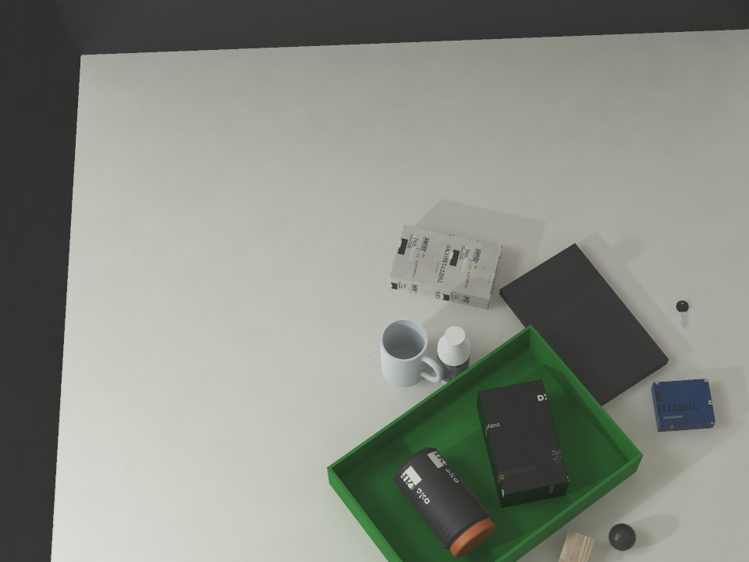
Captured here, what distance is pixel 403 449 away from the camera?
2.317 meters

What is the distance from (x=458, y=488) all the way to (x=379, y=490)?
0.138 m

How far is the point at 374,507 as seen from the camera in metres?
2.279

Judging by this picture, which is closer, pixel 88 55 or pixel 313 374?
pixel 313 374

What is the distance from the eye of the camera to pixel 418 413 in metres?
2.295

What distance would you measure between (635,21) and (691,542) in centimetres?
89.7

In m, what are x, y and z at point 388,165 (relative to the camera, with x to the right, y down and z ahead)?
(0.023, -0.191, 2.534)

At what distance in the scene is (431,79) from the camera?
2605 millimetres

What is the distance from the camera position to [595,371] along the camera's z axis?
2347 mm

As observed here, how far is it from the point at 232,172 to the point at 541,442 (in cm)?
69.5

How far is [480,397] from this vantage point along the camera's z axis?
2280mm

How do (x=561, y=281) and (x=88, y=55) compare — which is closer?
(x=561, y=281)

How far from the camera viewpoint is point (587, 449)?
2.311 meters

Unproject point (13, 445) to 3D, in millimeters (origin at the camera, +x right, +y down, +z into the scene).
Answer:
(-746, 340, 3172)

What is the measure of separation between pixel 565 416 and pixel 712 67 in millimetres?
690

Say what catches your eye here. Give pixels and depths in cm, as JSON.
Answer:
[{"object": "box", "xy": [445, 267], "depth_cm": 240.6}]

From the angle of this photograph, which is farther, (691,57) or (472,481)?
(691,57)

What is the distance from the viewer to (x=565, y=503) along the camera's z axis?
7.465 feet
